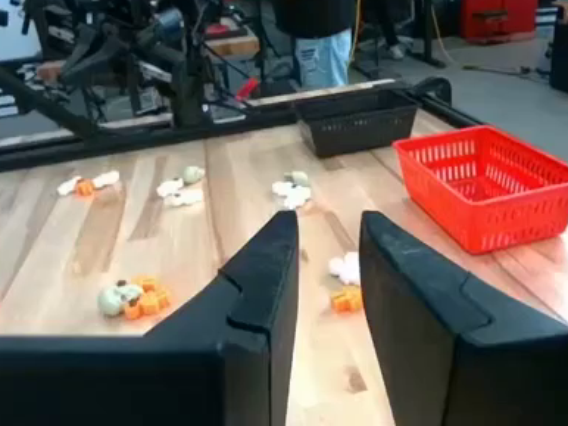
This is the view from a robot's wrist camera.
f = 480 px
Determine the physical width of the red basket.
163mm
